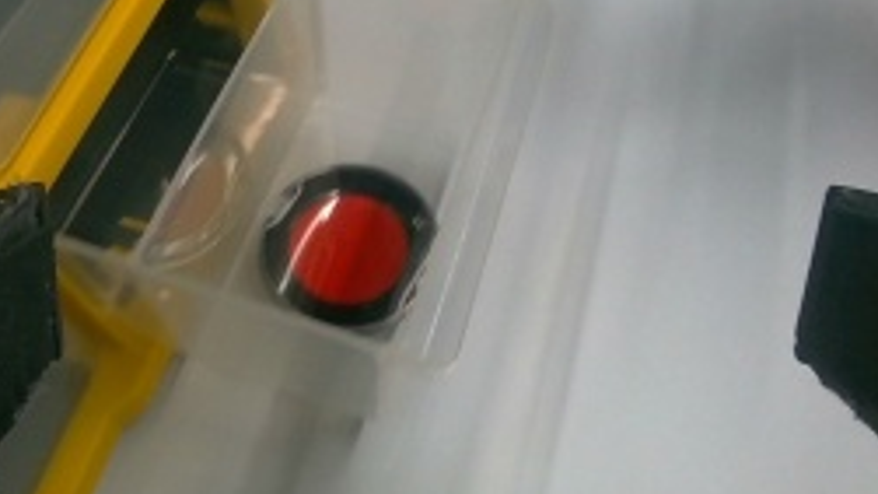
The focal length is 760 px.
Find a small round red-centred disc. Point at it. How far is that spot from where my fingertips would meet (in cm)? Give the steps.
Where the fingertips would meet: at (425, 212), depth ~ 11.4 cm
Small round red-centred disc: at (348, 236), depth ~ 26.4 cm
Ahead = object depth - fingertip depth = 26.4 - 11.4 = 15.0 cm
Right of the fingertips ~ -1.4 cm
Down from the fingertips ~ 1.8 cm
Total distance = sqrt(ahead**2 + right**2 + down**2) = sqrt(15.0**2 + (-1.4)**2 + 1.8**2) = 15.2 cm
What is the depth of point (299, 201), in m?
0.271
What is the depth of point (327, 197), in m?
0.271
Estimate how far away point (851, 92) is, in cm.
31.8
